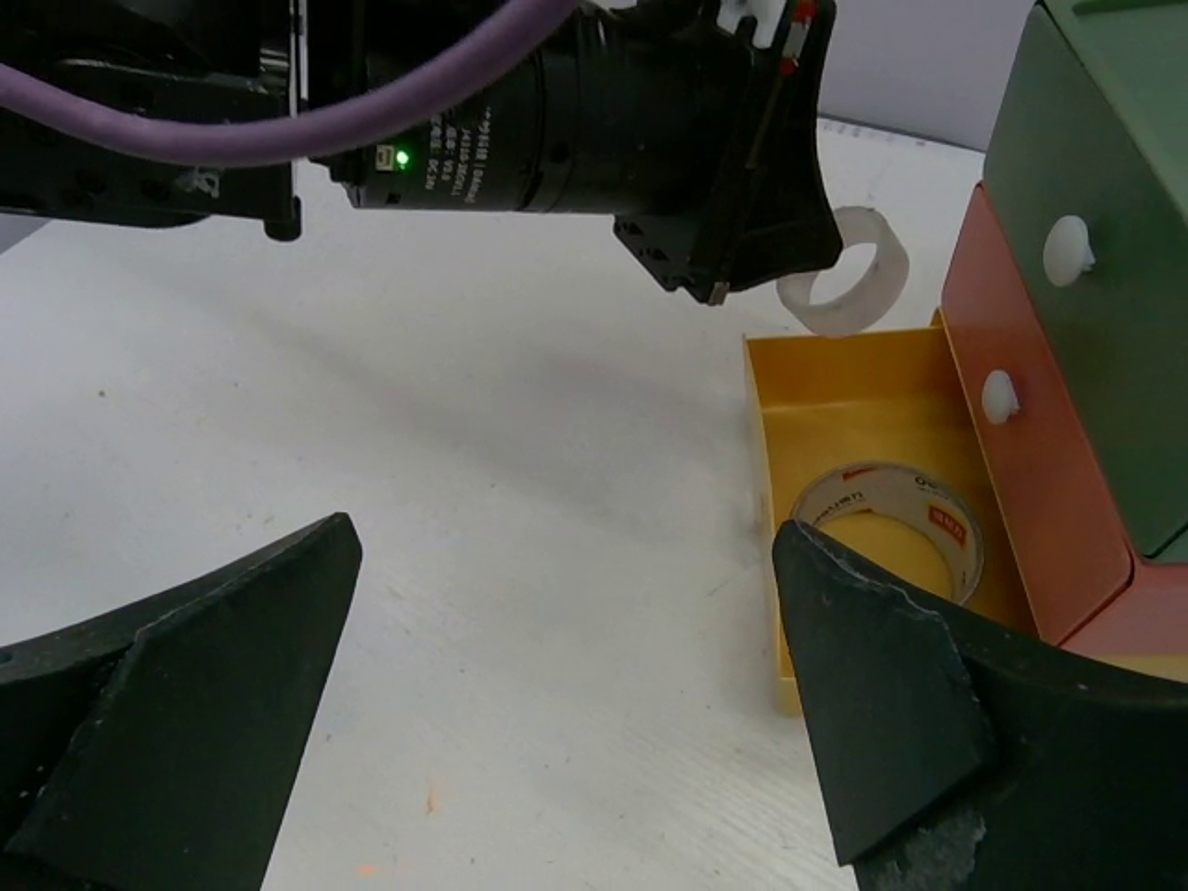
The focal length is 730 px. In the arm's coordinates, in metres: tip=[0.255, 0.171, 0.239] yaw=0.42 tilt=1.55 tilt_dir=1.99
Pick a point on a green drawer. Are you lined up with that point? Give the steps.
Green drawer: at (1066, 158)
Going straight down, the gripper lands at: (649, 796)
Offset right in the image ≈ 0.156 m
Offset up in the image ≈ 0.142 m
Image right, in the arm's axes = (cos(yaw), sin(yaw)) = (cos(0.42), sin(0.42)) = (0.913, 0.408)
Image up, in the arm's axes = (-sin(yaw), cos(yaw)) = (-0.408, 0.913)
Move = offset right · image right + offset up · image up = 0.156 · (0.913, 0.408) + 0.142 · (-0.408, 0.913) = (0.084, 0.193) m
Goal = tip + move = (0.255, 0.171) + (0.084, 0.193) = (0.339, 0.364) m
Distance to move = √(0.084² + 0.193²) = 0.210 m
Lined up (within 0.02 m)? 0.210 ≥ 0.02, so no
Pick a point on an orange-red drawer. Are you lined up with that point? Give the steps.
Orange-red drawer: at (1062, 520)
Going straight down, the gripper lands at: (649, 796)
Offset right in the image ≈ 0.152 m
Offset up in the image ≈ 0.056 m
Image right, in the arm's axes = (cos(yaw), sin(yaw)) = (cos(0.42), sin(0.42)) = (0.913, 0.408)
Image up, in the arm's axes = (-sin(yaw), cos(yaw)) = (-0.408, 0.913)
Move = offset right · image right + offset up · image up = 0.152 · (0.913, 0.408) + 0.056 · (-0.408, 0.913) = (0.116, 0.113) m
Goal = tip + move = (0.255, 0.171) + (0.116, 0.113) = (0.371, 0.284) m
Distance to move = √(0.116² + 0.113²) = 0.162 m
Lined up (within 0.02 m)? 0.162 ≥ 0.02, so no
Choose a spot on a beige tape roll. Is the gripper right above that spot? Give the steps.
Beige tape roll: at (901, 492)
Going straight down, the gripper lands at: (649, 796)
Offset right in the image ≈ 0.131 m
Offset up in the image ≈ 0.127 m
Image right, in the arm's axes = (cos(yaw), sin(yaw)) = (cos(0.42), sin(0.42)) = (0.913, 0.408)
Image up, in the arm's axes = (-sin(yaw), cos(yaw)) = (-0.408, 0.913)
Move = offset right · image right + offset up · image up = 0.131 · (0.913, 0.408) + 0.127 · (-0.408, 0.913) = (0.068, 0.169) m
Goal = tip + move = (0.255, 0.171) + (0.068, 0.169) = (0.323, 0.340) m
Distance to move = √(0.068² + 0.169²) = 0.182 m
Lined up (within 0.02 m)? 0.182 ≥ 0.02, so no
